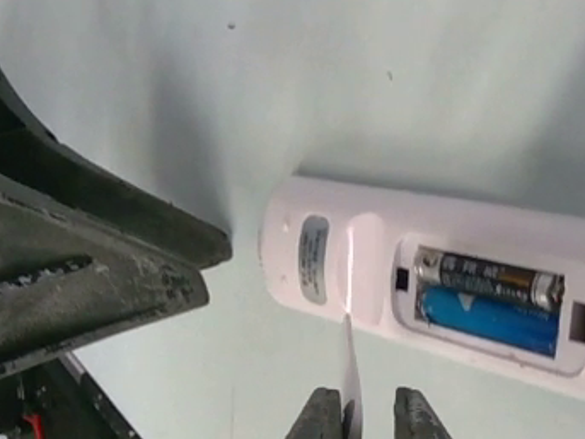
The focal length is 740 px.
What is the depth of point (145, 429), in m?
0.363
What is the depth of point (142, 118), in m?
0.319
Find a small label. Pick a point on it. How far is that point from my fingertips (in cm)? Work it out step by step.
Where the fingertips would meet: pixel (371, 403), depth ~ 14.9 cm
Small label: pixel (316, 226), depth ~ 22.8 cm
Ahead = object depth - fingertip depth = 22.8 - 14.9 = 7.9 cm
Right of the fingertips ~ -1.7 cm
Down from the fingertips ~ -4.6 cm
Total distance = sqrt(ahead**2 + right**2 + down**2) = sqrt(7.9**2 + (-1.7)**2 + (-4.6)**2) = 9.3 cm
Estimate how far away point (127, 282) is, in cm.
21.9
